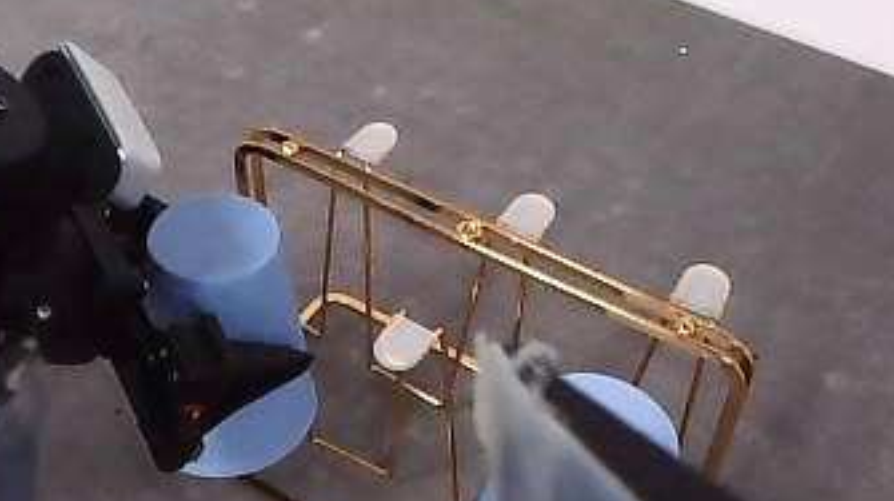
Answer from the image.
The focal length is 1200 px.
fingertip-to-blue cup at (214,246) distance (cm): 30.2
